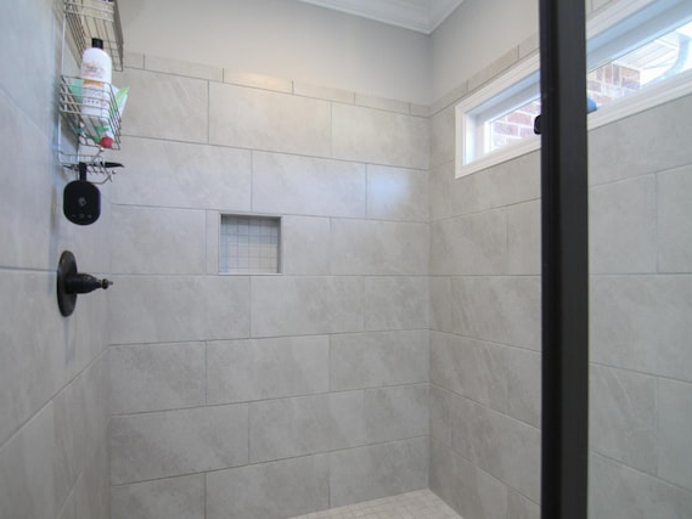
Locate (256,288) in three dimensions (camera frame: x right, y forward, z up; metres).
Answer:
(-0.44, 1.82, -0.14)

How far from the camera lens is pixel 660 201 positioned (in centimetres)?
95

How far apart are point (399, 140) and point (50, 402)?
6.26 feet

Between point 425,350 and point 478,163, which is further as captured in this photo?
point 425,350

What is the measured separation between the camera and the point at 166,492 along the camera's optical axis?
1.65 meters

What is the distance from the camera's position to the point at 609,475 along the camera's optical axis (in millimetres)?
628

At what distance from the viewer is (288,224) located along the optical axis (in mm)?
1885

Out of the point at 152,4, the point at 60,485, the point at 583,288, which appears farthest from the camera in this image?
the point at 152,4

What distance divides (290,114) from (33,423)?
1.62 m

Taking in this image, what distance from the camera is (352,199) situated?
79.1 inches

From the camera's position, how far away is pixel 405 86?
2.16 m

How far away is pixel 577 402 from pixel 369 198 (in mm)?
1676

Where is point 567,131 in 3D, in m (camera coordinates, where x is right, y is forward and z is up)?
(0.28, 0.46, 0.16)

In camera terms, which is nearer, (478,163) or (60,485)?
(60,485)

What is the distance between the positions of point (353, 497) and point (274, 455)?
51 cm

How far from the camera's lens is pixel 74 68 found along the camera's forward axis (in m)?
1.02

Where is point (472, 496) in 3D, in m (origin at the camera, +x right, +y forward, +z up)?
(0.62, 1.77, -1.16)

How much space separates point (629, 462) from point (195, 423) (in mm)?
1657

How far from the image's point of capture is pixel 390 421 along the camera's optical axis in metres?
2.05

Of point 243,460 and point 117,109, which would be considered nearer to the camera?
point 117,109

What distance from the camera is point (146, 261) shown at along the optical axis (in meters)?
1.66

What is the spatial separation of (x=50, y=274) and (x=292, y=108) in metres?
1.40

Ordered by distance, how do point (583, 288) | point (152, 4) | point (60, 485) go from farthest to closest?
point (152, 4) > point (60, 485) > point (583, 288)
